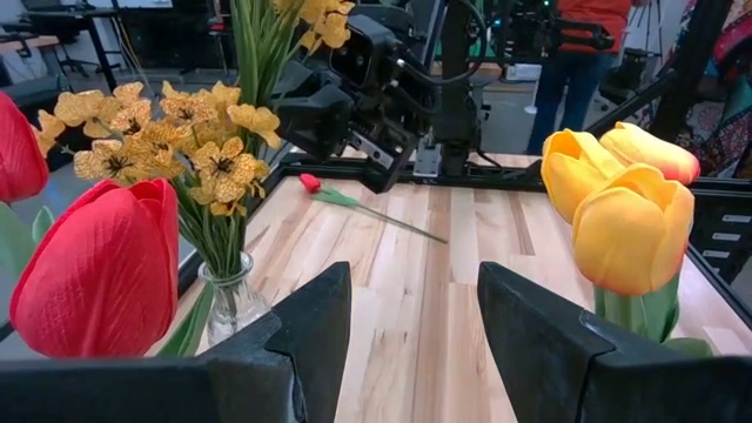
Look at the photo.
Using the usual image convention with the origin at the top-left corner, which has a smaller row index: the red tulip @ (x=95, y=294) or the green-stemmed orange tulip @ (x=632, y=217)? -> the green-stemmed orange tulip
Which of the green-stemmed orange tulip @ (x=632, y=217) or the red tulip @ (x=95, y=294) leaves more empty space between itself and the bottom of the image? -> the green-stemmed orange tulip
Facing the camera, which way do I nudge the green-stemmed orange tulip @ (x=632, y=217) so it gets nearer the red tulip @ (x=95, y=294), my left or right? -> right
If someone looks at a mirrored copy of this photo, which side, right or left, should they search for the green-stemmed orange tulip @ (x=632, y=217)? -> left
